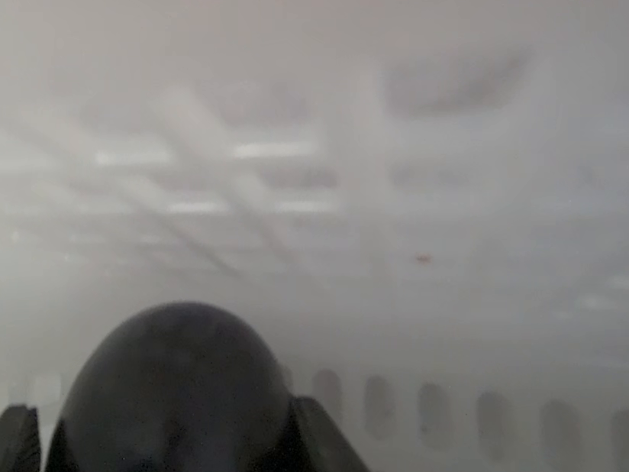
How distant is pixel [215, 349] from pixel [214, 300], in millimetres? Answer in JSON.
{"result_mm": 40}
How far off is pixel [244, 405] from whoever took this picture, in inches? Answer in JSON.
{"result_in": 3.3}
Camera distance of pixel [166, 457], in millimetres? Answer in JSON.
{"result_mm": 77}
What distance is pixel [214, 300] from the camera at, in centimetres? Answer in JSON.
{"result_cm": 12.6}
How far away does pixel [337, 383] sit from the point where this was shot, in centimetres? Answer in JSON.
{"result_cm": 12.2}
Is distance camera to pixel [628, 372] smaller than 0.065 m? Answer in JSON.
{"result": false}
